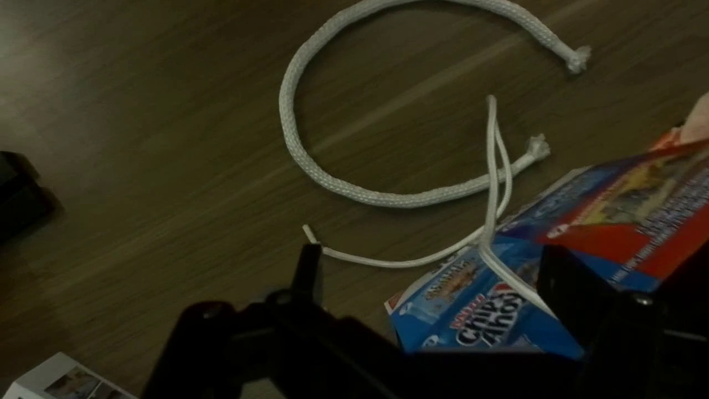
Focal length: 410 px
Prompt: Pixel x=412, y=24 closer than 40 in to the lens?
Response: Yes.

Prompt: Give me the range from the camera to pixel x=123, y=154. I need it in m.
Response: About 0.385 m.

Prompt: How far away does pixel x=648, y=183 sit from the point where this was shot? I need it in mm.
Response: Around 252 mm.

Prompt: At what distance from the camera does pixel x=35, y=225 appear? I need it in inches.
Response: Approximately 15.1 in.

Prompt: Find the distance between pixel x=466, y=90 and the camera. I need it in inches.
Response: Approximately 15.9 in.

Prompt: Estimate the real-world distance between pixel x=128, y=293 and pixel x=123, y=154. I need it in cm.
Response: Close to 13.3 cm.

